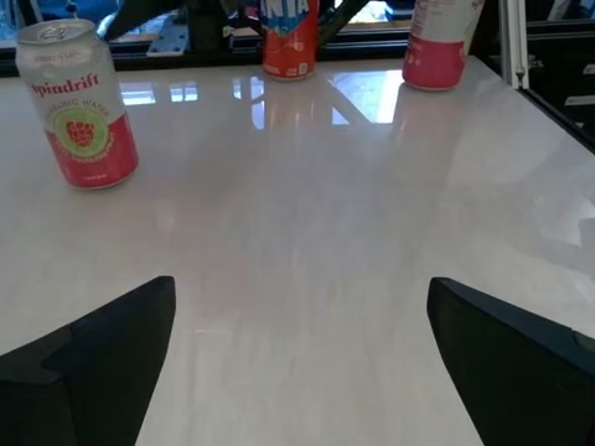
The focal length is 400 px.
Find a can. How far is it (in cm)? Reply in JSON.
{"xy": [79, 120], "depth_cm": 30.9}
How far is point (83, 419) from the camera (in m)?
0.065
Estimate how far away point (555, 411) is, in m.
0.064
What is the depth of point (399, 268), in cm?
27.4
